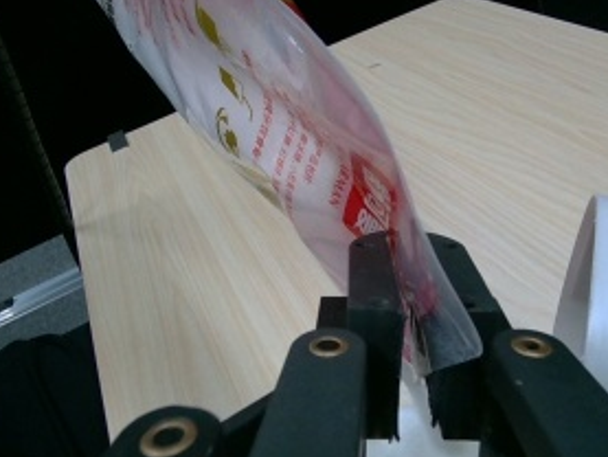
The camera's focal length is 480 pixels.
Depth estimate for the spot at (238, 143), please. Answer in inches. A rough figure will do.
Around 5 in
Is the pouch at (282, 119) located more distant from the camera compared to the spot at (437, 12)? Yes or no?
No
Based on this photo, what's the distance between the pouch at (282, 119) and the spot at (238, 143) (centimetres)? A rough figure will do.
Around 3 cm
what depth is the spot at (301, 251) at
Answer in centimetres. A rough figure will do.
Around 38 cm
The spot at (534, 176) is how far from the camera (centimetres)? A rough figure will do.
Around 37 cm
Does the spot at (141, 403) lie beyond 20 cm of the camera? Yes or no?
Yes
